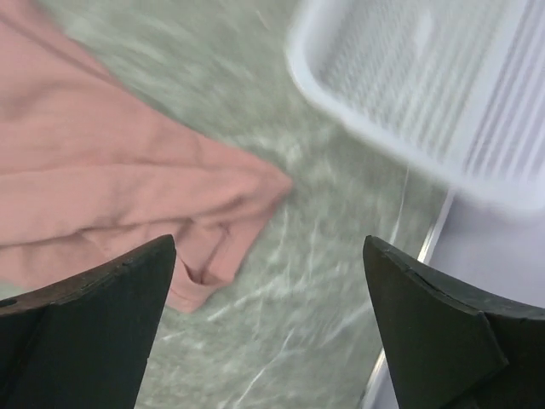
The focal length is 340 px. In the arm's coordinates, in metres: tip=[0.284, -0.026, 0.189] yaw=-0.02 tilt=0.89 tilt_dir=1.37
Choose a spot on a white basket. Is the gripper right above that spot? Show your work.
White basket: at (436, 81)
Where the gripper would land: (234, 221)
Error right in the picture ≈ 0.223 m
Error up in the picture ≈ 0.155 m
Picture right, in the arm's axes = (cos(yaw), sin(yaw)) = (cos(-0.02), sin(-0.02)) = (1.000, -0.020)
Picture up, in the arm's axes = (-sin(yaw), cos(yaw)) = (0.020, 1.000)
Move = error right × picture right + error up × picture up = 0.223 × (1.000, -0.020) + 0.155 × (0.020, 1.000) = (0.226, 0.151) m
Target = tip + move = (0.284, -0.026) + (0.226, 0.151) = (0.510, 0.125) m
Length of the move = √(0.226² + 0.151²) = 0.272 m
Lined up (within 0.02 m)? 0.272 ≥ 0.02, so no
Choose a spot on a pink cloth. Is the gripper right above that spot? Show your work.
Pink cloth: at (103, 175)
Where the gripper would land: (234, 221)
Error right in the picture ≈ -0.119 m
Error up in the picture ≈ 0.044 m
Picture right, in the arm's axes = (cos(yaw), sin(yaw)) = (cos(-0.02), sin(-0.02)) = (1.000, -0.020)
Picture up, in the arm's axes = (-sin(yaw), cos(yaw)) = (0.020, 1.000)
Move = error right × picture right + error up × picture up = -0.119 × (1.000, -0.020) + 0.044 × (0.020, 1.000) = (-0.118, 0.046) m
Target = tip + move = (0.284, -0.026) + (-0.118, 0.046) = (0.166, 0.020) m
Length of the move = √((-0.118)² + 0.046²) = 0.127 m
Lined up (within 0.02 m)? 0.127 ≥ 0.02, so no
